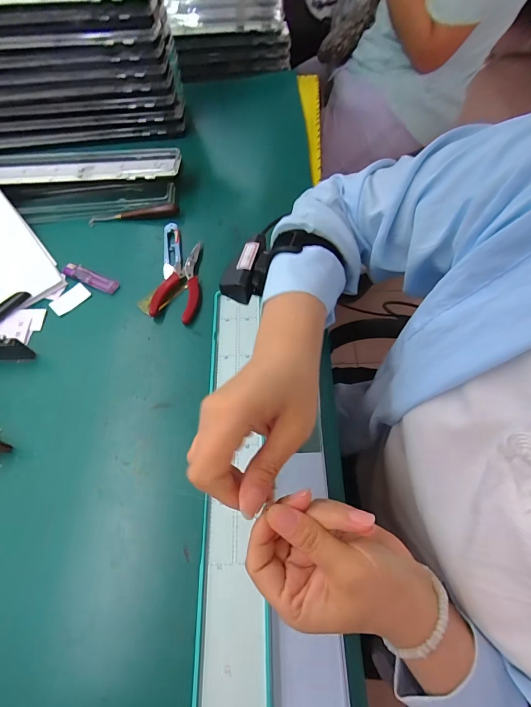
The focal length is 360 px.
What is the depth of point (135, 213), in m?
0.501
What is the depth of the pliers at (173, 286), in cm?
45.1
